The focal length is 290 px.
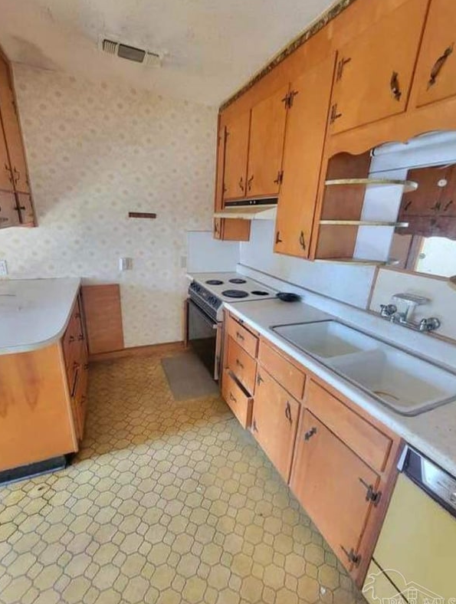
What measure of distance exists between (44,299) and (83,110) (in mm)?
1569

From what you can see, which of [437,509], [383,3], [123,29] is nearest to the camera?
[437,509]

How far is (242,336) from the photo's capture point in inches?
76.6

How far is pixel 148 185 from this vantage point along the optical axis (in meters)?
2.68

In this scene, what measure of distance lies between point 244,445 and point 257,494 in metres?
0.37

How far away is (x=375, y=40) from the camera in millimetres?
1235

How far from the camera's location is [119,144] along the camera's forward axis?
2.50 meters

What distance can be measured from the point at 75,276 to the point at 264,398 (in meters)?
2.03

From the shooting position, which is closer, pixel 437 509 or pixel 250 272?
pixel 437 509

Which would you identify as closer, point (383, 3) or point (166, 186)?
point (383, 3)

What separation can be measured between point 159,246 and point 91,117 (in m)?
1.16

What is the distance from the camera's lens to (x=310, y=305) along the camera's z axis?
6.95 ft

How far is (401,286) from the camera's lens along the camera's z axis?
152cm

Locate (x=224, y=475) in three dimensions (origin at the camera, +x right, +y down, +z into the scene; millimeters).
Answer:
(-24, 1081, 1751)

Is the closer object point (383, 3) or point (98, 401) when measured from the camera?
point (383, 3)

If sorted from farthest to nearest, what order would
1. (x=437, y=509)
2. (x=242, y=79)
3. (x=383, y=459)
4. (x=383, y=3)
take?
(x=242, y=79) > (x=383, y=3) > (x=383, y=459) > (x=437, y=509)

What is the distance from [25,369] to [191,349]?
1864 mm

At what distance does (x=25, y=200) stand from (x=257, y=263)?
2.00 metres

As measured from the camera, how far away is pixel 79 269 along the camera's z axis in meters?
2.63

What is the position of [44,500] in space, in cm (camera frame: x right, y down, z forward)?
(-102, 109, 153)

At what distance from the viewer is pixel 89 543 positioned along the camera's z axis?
135cm

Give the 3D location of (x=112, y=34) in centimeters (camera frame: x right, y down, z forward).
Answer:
(-67, -153, 167)

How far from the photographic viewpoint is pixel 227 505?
5.16 feet
